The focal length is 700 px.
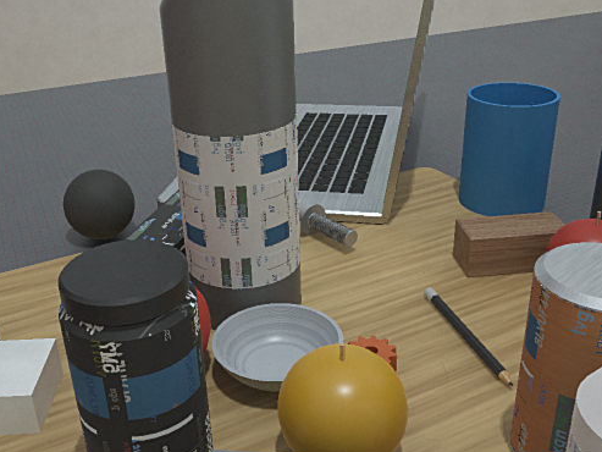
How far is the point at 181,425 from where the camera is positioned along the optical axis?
0.362 metres

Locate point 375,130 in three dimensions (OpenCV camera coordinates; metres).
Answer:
(0.094, -0.122, 0.895)

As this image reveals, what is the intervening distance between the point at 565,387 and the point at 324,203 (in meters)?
0.375

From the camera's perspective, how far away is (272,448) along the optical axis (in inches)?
16.40

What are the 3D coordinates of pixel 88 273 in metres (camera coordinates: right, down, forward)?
(-0.106, 0.023, 0.344)

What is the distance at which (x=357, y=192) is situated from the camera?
720 millimetres

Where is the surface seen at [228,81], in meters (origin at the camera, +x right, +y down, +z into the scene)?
(-0.045, -0.091, 0.437)

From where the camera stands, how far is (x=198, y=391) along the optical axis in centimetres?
36.9

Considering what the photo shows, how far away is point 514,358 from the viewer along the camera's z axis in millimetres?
491

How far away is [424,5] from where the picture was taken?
0.583 meters

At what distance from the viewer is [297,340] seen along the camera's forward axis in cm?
50.3

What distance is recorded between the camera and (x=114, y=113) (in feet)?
3.415

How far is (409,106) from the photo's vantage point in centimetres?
62.3
